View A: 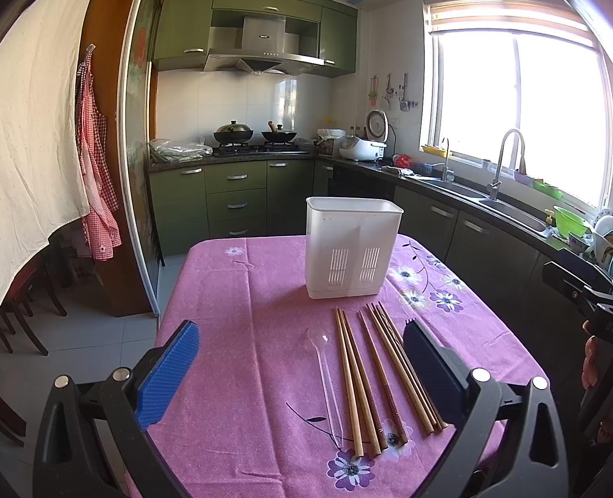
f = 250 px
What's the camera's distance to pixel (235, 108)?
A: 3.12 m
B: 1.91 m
B
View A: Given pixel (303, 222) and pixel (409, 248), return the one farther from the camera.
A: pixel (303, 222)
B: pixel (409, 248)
A
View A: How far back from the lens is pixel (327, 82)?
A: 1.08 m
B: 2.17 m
B
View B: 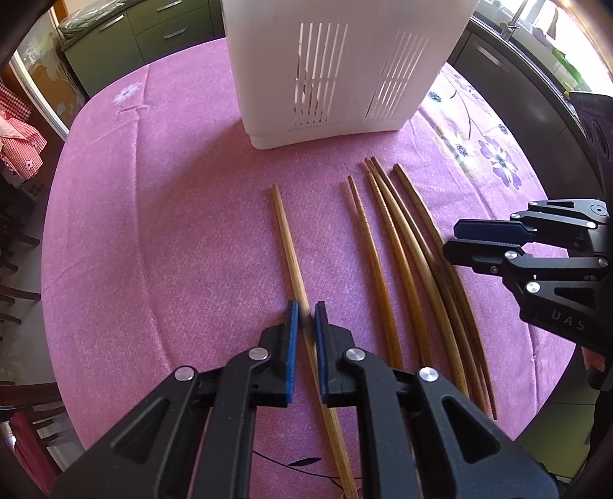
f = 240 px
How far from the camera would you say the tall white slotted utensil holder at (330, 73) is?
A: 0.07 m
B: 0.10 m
B
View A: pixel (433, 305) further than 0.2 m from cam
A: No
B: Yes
B
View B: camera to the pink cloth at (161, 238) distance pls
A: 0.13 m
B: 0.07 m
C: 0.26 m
A
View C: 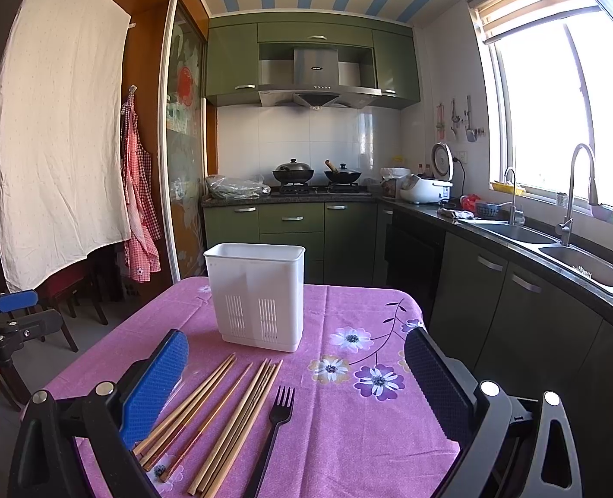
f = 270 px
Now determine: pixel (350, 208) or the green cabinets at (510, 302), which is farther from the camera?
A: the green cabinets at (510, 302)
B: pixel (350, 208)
B
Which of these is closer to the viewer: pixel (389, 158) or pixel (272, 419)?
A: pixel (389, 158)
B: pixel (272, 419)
B
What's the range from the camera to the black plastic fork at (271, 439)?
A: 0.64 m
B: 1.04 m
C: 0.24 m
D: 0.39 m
C
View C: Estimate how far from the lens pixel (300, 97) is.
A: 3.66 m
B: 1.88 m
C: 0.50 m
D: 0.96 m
B
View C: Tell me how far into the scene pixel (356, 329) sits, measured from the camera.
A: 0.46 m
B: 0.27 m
A
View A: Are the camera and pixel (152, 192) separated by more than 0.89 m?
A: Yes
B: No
A
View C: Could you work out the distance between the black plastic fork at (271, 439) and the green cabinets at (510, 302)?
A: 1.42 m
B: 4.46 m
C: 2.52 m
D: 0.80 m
D
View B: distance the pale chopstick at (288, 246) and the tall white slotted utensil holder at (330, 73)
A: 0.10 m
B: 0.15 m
A
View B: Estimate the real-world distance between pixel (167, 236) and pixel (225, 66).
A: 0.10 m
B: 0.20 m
B
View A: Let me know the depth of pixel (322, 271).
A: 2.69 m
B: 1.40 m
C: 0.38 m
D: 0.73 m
C
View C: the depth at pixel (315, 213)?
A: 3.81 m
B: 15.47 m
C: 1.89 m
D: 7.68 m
C
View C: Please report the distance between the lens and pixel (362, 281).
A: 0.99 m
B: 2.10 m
B
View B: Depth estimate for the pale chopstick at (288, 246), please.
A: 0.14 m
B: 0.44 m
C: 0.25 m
A
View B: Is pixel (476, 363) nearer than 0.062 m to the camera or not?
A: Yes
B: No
B
